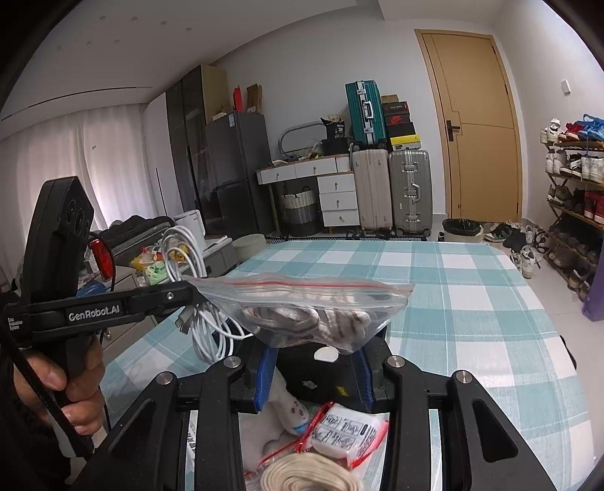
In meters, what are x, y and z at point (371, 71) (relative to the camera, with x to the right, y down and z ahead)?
(0.576, -1.900, 1.684)

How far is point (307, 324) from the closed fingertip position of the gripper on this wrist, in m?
0.054

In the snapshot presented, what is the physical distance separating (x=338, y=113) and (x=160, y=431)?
2532 millimetres

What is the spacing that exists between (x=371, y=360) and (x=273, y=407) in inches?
5.45

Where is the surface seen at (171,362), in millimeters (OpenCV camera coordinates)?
(-215, 152, 280)

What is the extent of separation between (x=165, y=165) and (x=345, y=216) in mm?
2633

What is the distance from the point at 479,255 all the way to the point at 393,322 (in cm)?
33.1

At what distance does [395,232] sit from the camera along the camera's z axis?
1909mm

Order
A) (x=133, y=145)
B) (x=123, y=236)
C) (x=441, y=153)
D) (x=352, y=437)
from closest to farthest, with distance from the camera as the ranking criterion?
(x=352, y=437) → (x=123, y=236) → (x=441, y=153) → (x=133, y=145)

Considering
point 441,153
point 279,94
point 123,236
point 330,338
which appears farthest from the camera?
point 279,94

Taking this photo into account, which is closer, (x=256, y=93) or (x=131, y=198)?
(x=256, y=93)

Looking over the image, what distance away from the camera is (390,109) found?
1611 mm

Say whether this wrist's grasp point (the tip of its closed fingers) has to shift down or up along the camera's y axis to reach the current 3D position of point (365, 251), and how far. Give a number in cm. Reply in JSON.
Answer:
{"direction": "up", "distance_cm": 6.3}

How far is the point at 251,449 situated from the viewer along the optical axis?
0.143m

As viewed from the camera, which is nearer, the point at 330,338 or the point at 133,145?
the point at 330,338

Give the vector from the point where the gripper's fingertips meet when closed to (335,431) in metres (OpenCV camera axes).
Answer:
(0.017, 0.105, 0.026)

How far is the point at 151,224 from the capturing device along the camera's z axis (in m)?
1.660

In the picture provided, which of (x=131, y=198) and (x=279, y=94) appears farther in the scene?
(x=131, y=198)

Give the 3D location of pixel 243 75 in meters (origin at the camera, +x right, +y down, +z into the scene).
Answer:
(-0.887, -2.344, 2.122)

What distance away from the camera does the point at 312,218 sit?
224.4cm

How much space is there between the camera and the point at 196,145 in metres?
2.308

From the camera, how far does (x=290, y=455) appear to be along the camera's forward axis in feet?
0.469

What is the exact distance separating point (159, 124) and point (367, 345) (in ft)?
12.301

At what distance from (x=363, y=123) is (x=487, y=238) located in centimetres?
137.7

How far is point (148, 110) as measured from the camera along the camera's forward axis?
228.1 centimetres

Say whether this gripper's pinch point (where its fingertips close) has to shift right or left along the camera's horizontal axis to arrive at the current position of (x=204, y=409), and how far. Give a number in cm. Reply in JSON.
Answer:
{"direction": "left", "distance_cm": 3.4}

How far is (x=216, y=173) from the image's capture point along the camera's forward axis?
2341mm
